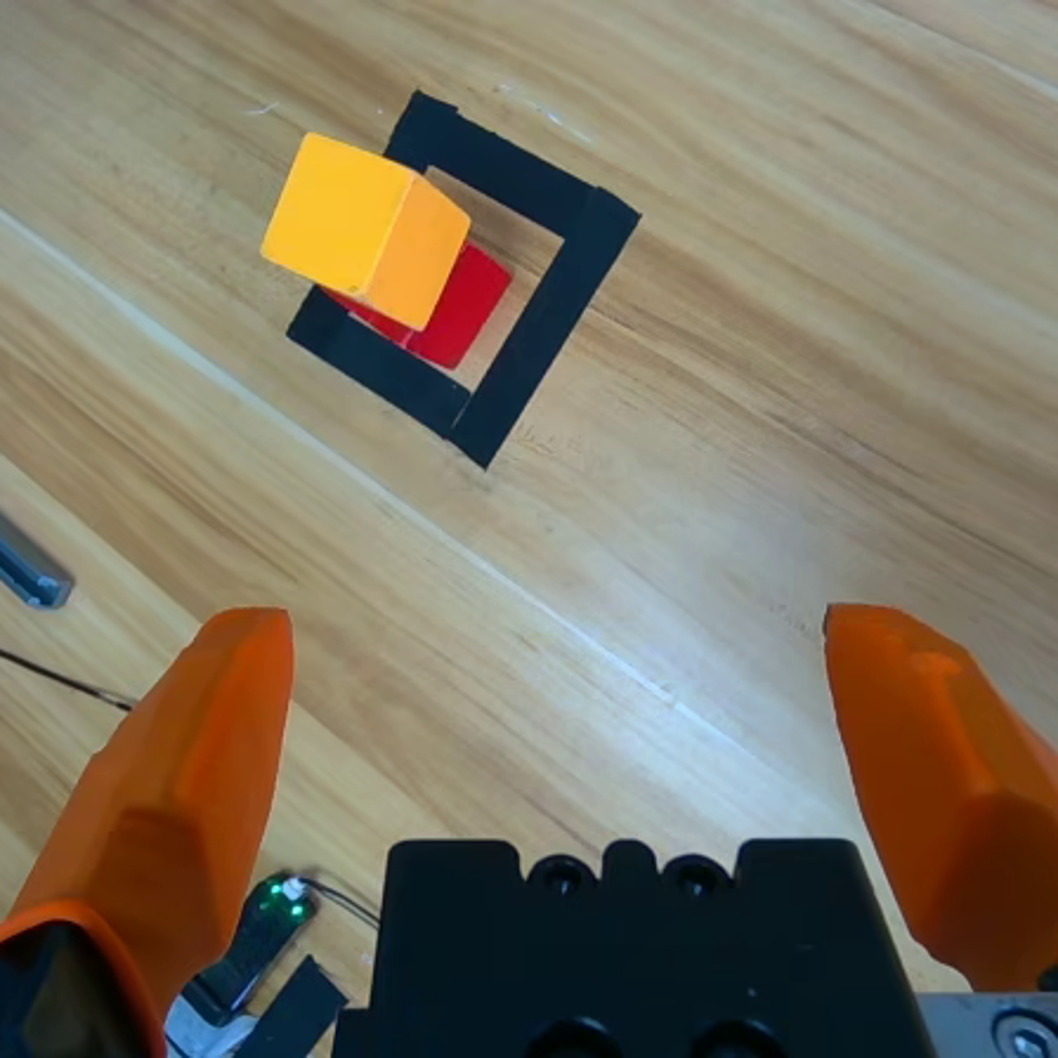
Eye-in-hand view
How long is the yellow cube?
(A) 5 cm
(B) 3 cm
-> A
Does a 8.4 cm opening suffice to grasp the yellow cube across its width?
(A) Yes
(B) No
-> A
